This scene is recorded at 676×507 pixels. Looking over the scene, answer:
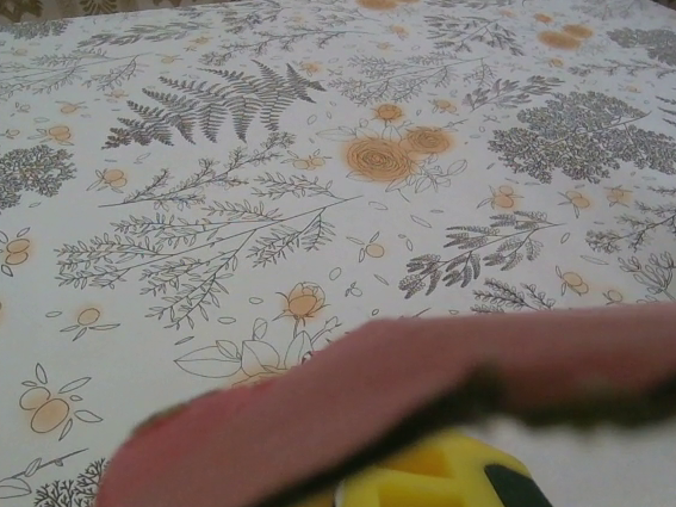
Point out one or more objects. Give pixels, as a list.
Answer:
- paper box (397,402)

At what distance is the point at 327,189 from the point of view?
0.860ft

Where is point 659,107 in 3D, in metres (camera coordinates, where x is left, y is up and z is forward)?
(-0.254, 0.115, 0.366)

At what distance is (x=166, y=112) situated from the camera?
0.299 m

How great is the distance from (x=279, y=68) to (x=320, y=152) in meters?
0.111

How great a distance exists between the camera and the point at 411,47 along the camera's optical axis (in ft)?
1.316

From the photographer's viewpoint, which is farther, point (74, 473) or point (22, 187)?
point (22, 187)

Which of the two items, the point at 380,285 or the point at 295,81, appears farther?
the point at 295,81

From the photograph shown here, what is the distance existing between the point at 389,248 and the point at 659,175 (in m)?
0.201

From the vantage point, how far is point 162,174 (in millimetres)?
257

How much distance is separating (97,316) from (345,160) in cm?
16.1

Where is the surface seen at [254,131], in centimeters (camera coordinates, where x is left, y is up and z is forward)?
(5.3, 7.7, 29.4)

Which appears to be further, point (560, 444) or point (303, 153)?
point (303, 153)

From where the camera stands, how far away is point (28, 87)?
305 mm

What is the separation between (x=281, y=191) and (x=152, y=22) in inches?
9.78

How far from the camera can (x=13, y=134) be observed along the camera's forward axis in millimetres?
270

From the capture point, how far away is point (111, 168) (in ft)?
0.844

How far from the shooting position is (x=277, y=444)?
7.4 centimetres
